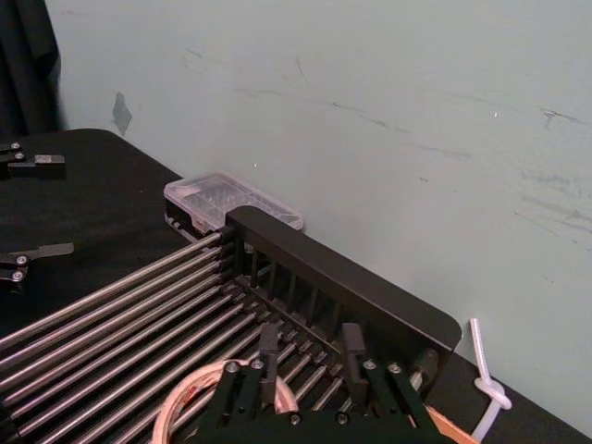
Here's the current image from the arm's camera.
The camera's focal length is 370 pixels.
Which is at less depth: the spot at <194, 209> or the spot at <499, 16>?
The spot at <499, 16>
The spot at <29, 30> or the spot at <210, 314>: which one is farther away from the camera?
The spot at <29, 30>
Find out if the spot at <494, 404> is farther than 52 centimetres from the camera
No
